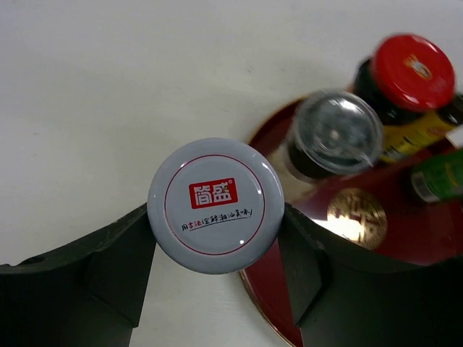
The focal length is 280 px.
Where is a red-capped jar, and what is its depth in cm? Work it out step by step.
Location: (406, 81)
Opposite edges: (377, 49), (432, 109)
Size in the image = sqrt((432 - 377)^2 + (109 - 49)^2) = 81 px
Real size ≈ 6.0 cm
Depth = focal length * real size / size in the image = 280 * 6.0 / 81 = 20.7 cm
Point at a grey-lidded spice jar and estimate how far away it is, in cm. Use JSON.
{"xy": [335, 137], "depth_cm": 18.6}
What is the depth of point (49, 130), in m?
0.30
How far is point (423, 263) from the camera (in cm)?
31.1
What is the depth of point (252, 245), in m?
0.12
